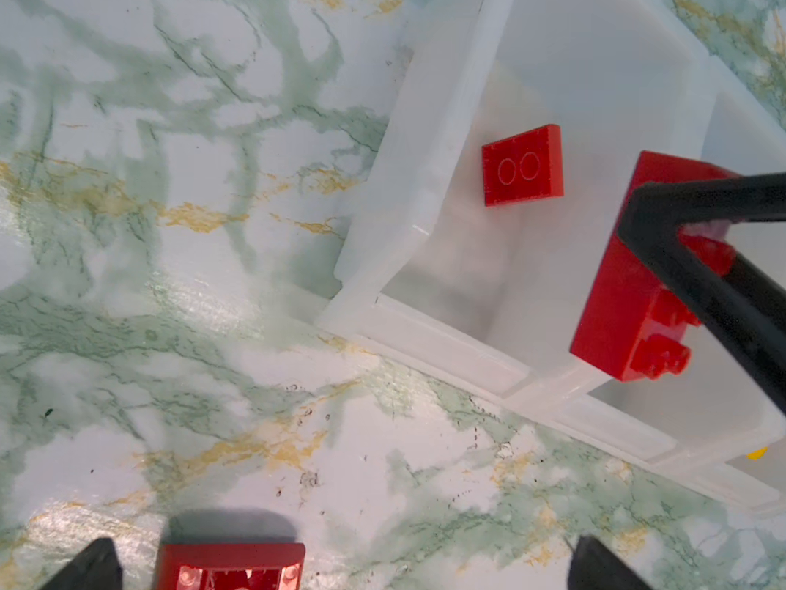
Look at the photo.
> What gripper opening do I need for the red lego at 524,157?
That'd be about 32 mm.
